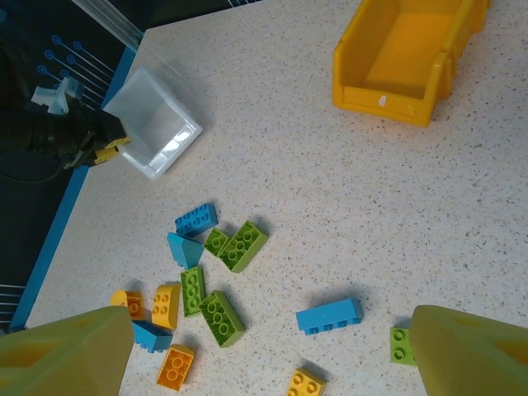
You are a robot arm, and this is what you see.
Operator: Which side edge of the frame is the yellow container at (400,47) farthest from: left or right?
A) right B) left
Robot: B) left
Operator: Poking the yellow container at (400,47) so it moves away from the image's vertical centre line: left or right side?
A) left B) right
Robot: A) left
